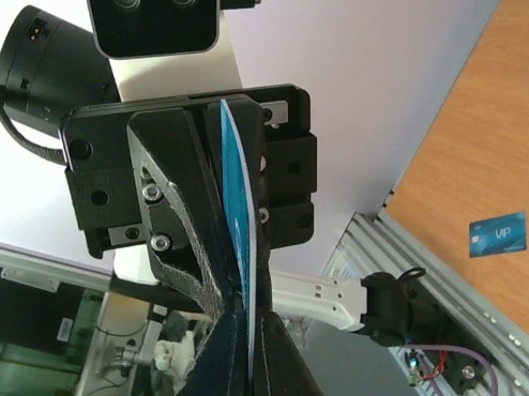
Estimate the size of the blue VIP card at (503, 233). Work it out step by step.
Actual span ≈ 7.7 cm
Opposite edges: (469, 238), (525, 231)
Apparent span = sqrt((525 - 469)^2 + (238 - 231)^2) = 56 px
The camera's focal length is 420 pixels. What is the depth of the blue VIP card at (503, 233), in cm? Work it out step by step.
Distance = focal length * actual span / apparent span = 420 * 7.7 / 56 = 57.8 cm
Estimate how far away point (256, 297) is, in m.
0.097
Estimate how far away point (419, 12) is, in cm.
76.1
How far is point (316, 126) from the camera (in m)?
0.805
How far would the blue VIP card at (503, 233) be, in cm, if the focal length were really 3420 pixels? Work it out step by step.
Distance = focal length * actual span / apparent span = 3420 * 7.7 / 56 = 470.2 cm
